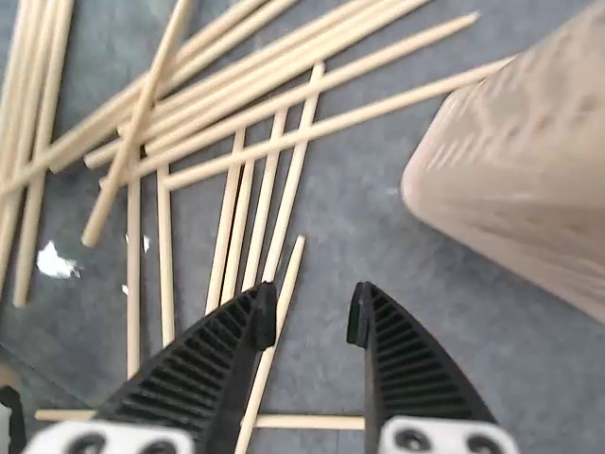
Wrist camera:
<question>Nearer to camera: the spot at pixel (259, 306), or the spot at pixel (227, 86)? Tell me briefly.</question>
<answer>Closer: the spot at pixel (259, 306)</answer>
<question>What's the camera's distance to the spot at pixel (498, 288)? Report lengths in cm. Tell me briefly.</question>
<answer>I'd estimate 21.6 centimeters.</answer>
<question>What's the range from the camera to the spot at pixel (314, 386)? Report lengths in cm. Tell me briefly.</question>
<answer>It's about 21.9 centimeters away.</answer>
